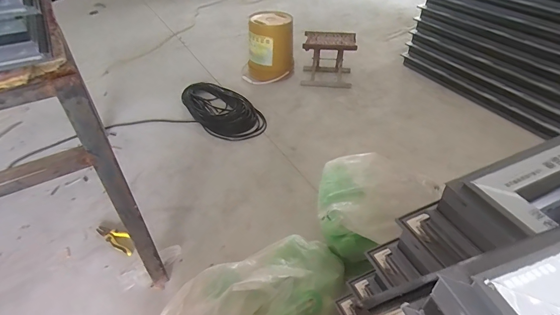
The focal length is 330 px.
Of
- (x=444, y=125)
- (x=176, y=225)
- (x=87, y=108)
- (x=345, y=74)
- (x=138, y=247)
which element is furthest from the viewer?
(x=345, y=74)

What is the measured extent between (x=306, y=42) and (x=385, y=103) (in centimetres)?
58.4

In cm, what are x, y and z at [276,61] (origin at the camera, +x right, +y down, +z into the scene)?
(-2.0, -58.3, 200.0)

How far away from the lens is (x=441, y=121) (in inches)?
67.72

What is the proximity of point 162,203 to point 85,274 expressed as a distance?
355 mm

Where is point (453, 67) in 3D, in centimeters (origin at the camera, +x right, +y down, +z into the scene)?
(102.4, -53.2, 193.6)

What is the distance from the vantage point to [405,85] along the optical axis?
2047 mm

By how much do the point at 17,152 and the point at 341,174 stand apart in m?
1.452

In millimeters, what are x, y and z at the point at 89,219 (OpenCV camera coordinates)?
(-739, 239, 1273)

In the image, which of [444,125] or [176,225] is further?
[444,125]

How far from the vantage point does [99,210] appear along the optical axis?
1286 millimetres

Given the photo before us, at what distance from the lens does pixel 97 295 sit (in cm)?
100.8

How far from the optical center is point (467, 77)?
1.887 metres

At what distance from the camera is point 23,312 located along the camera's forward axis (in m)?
0.951

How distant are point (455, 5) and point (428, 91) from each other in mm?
484

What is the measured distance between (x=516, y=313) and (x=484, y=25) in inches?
80.91

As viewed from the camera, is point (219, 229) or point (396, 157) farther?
point (396, 157)

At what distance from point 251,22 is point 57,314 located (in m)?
1.580

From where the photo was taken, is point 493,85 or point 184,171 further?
point 493,85

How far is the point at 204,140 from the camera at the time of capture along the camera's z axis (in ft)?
5.291

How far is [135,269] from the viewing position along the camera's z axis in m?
1.071

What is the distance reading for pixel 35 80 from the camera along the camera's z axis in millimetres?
575

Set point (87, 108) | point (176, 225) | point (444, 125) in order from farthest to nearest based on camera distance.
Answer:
point (444, 125) > point (176, 225) > point (87, 108)
